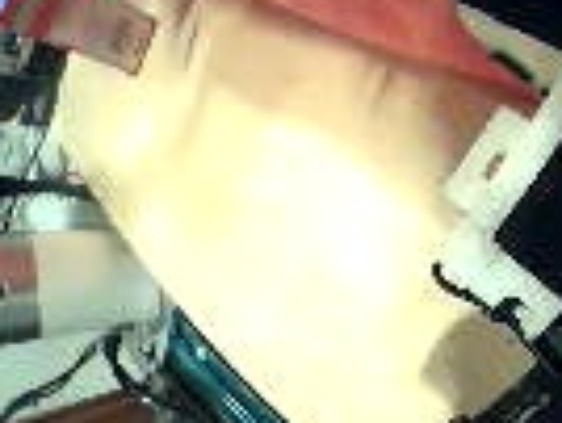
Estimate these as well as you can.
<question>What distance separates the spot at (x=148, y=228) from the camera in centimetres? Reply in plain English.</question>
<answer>Looks like 23.9 centimetres.</answer>
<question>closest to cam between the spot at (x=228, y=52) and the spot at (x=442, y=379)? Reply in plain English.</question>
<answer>That's the spot at (x=442, y=379).</answer>
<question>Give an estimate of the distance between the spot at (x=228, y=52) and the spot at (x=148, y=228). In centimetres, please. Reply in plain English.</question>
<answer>That's roughly 13.7 centimetres.</answer>
